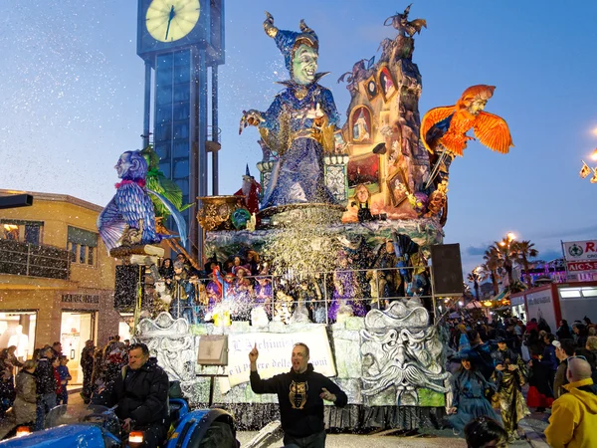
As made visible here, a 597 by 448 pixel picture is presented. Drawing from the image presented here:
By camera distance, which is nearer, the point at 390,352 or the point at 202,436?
the point at 202,436

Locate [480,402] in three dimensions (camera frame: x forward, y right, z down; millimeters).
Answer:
(7801, 2968, 2919)

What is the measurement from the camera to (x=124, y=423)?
4.16 m

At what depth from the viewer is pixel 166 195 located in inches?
941

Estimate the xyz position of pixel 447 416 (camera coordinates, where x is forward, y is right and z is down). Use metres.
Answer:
(9.27, 2.89, 3.74)

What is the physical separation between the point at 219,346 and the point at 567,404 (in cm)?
704

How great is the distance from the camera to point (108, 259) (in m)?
26.8

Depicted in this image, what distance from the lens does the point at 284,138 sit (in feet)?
51.9

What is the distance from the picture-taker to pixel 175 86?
1885 inches

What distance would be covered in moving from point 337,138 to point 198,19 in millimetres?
35103

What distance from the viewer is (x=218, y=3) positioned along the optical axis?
51.4 metres

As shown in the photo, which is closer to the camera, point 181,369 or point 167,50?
point 181,369

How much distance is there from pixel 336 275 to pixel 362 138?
15.7m

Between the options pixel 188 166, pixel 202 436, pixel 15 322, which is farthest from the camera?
pixel 188 166

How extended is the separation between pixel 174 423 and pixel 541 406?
35.3ft

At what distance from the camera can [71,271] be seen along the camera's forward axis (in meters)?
23.6

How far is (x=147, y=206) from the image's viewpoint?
479 inches

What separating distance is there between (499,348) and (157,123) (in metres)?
44.6

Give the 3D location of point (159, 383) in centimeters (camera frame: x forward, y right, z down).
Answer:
(477, -139, 160)

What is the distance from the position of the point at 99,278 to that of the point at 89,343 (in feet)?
35.3

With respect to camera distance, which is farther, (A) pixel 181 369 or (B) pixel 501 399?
(A) pixel 181 369

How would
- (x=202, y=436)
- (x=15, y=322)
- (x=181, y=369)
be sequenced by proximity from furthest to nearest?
(x=15, y=322) → (x=181, y=369) → (x=202, y=436)

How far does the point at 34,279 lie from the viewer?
2064cm
